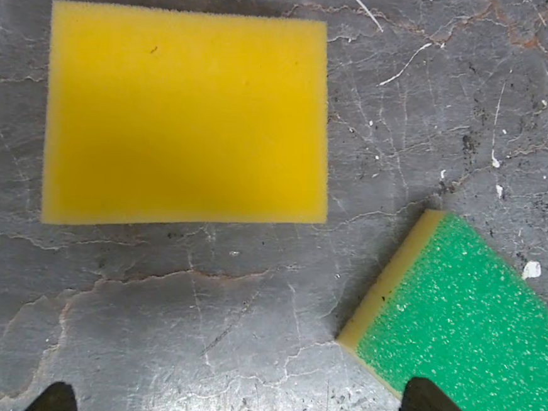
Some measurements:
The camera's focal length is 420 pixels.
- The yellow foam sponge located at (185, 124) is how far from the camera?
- roughly 14.7 cm
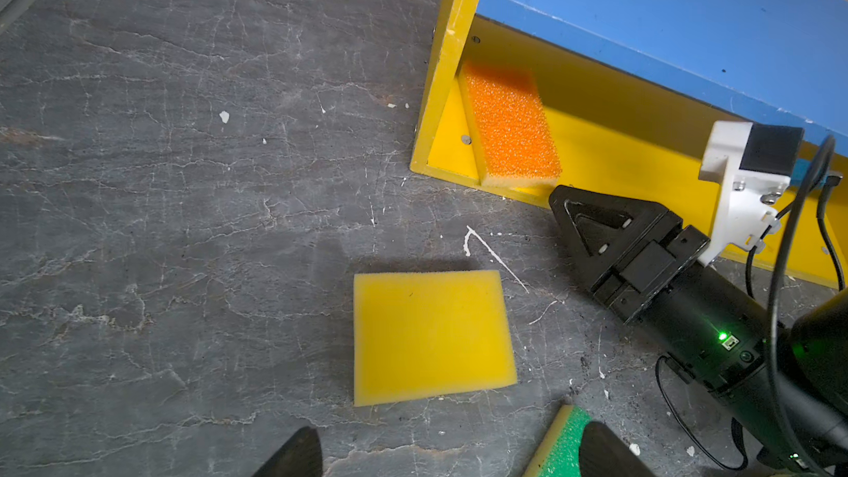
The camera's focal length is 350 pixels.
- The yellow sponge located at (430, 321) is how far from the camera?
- roughly 21.4 cm
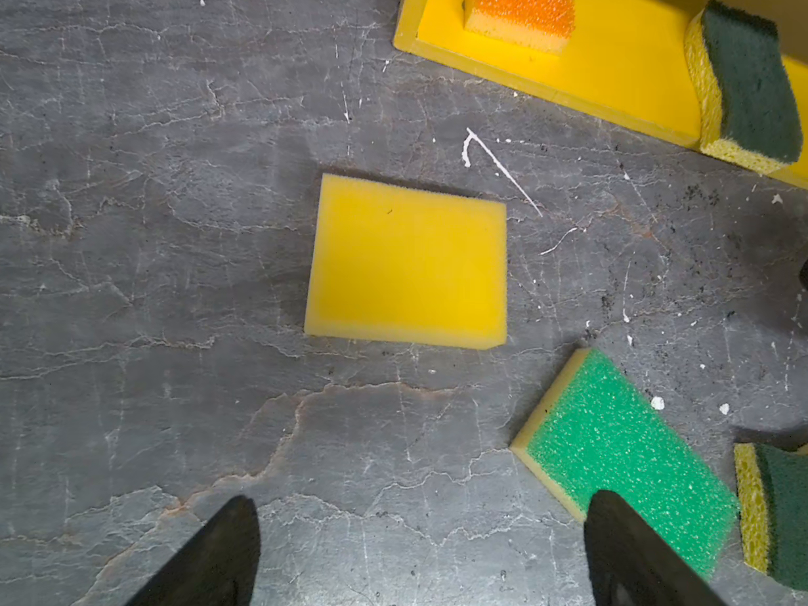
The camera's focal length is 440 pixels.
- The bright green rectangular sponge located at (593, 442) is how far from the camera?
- roughly 23.0 cm
